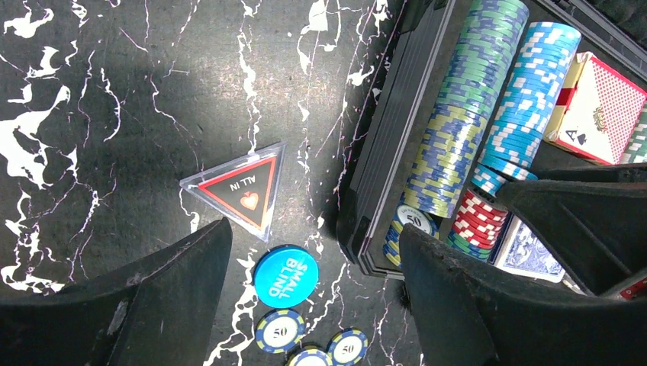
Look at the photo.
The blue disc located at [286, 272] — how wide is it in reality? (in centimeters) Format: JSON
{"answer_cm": 5.0}
